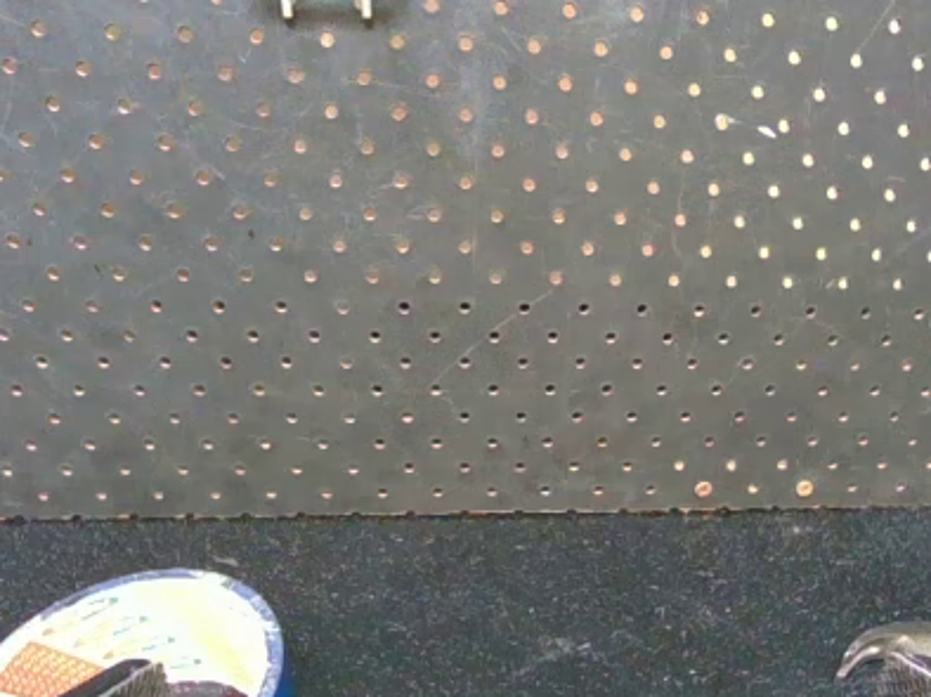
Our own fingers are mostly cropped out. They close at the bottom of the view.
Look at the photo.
- What lateral offset do the fingertips have to make up to be aligned with the tape at pixel 204,624?
[1] left: 11 centimeters
[2] right: 11 centimeters
- [1] left: 11 centimeters
- Tell me the distance between the camera and the tape at pixel 204,624.
[1] 113 centimeters
[2] 43 centimeters
[3] 26 centimeters
[4] 69 centimeters
- [3] 26 centimeters
